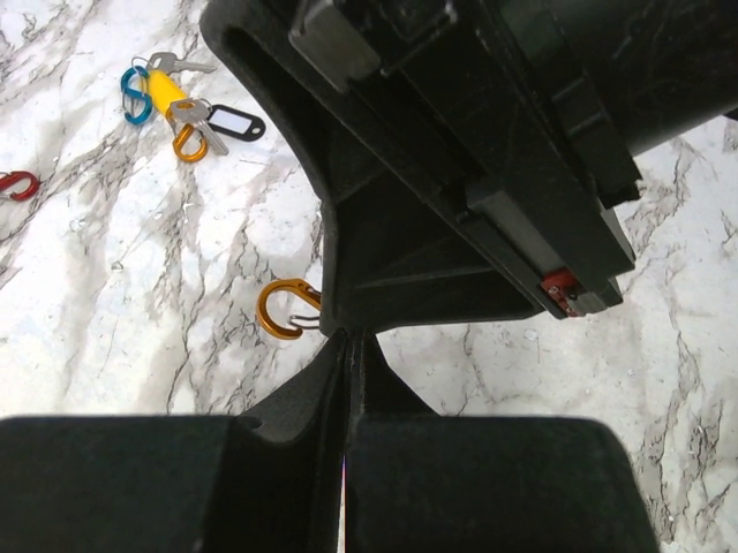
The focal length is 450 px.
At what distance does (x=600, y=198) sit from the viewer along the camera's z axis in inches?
3.13

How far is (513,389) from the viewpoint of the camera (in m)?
0.252

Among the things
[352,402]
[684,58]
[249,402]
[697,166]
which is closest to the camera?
[684,58]

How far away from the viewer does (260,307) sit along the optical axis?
156 millimetres

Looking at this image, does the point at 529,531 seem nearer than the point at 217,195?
Yes

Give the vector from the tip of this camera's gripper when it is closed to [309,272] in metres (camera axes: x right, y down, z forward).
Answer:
(-0.032, -0.025, 0.131)

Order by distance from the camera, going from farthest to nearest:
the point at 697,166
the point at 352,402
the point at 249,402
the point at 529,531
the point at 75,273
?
1. the point at 697,166
2. the point at 75,273
3. the point at 249,402
4. the point at 352,402
5. the point at 529,531

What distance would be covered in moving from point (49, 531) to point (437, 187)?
0.073m

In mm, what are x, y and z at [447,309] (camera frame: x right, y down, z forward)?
(22, 8, 135)

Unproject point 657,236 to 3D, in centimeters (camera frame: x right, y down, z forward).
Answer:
(18.3, -3.0, 28.8)

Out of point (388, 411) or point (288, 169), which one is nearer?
point (388, 411)

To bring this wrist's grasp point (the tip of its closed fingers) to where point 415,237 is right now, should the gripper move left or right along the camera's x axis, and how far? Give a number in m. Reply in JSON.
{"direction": "right", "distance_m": 0.018}

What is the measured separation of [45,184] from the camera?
0.307 meters

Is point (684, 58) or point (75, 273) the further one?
point (75, 273)

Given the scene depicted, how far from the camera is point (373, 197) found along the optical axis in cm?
10.6

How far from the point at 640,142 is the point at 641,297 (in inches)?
9.06

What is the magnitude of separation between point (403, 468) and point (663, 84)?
2.74 inches

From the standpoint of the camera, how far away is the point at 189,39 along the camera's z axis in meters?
0.359

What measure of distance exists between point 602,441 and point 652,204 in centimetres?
32.0

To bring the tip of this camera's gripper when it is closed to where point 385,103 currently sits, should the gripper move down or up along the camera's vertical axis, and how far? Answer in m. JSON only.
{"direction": "up", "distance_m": 0.048}

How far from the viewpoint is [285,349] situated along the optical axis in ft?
0.859

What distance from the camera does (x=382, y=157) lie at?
0.080 meters

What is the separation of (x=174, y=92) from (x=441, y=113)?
330 millimetres

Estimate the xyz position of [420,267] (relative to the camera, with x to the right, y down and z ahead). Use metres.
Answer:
(0.013, -0.004, 0.121)

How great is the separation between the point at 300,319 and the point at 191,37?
25.9cm

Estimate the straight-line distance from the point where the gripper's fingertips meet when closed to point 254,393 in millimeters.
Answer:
127

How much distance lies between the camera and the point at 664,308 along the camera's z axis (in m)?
0.269
